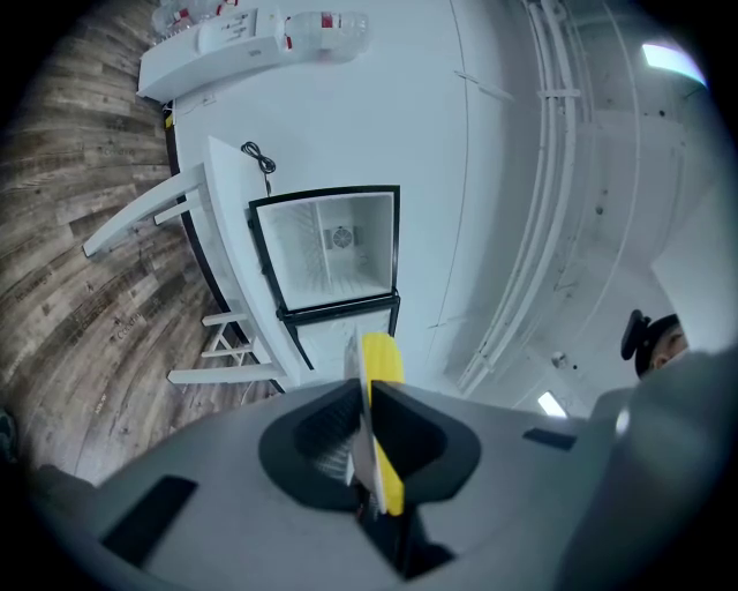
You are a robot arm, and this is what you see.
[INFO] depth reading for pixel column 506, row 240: 1.6 metres.
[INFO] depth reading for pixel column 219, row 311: 1.1 metres.
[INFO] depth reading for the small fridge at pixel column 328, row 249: 0.8 metres.
